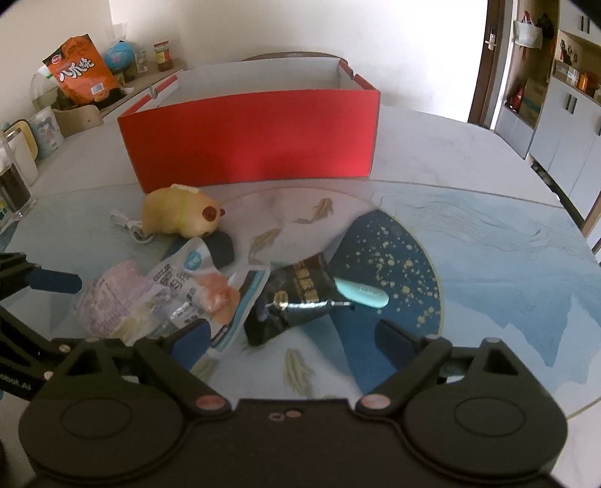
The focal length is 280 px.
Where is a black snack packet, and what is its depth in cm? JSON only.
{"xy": [299, 292], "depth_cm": 17.6}
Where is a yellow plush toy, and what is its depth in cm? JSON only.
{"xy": [180, 209], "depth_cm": 22.6}
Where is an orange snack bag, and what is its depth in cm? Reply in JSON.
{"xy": [86, 80], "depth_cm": 49.4}
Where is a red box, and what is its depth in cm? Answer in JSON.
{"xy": [289, 117], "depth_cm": 25.3}
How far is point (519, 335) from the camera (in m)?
0.174
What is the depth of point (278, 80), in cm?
39.3
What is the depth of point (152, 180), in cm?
29.9
